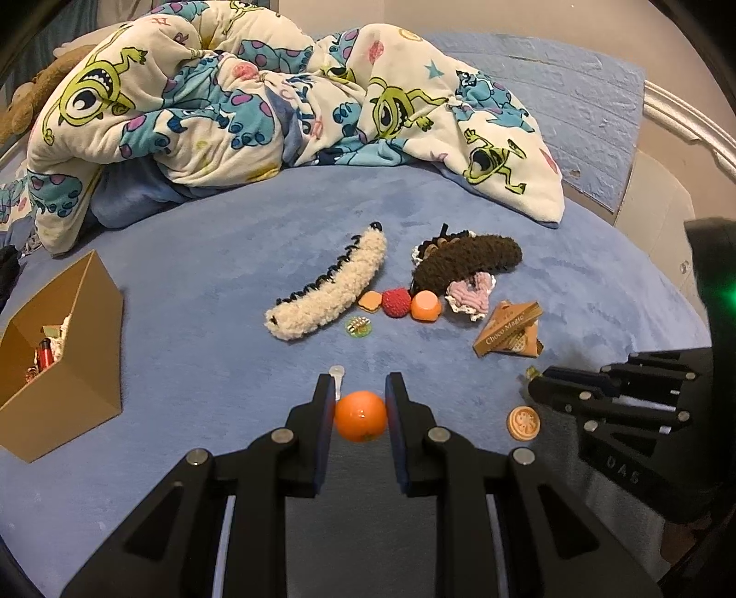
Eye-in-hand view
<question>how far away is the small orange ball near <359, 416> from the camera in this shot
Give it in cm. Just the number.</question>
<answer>11.2</answer>
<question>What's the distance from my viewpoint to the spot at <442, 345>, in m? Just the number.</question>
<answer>0.210</answer>
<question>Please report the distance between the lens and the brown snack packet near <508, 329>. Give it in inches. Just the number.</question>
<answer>7.2</answer>
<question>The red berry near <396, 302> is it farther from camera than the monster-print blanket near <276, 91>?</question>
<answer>No.</answer>
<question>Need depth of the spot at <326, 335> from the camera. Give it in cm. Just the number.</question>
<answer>22.0</answer>
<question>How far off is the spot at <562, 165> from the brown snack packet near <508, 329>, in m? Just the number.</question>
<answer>0.658</answer>
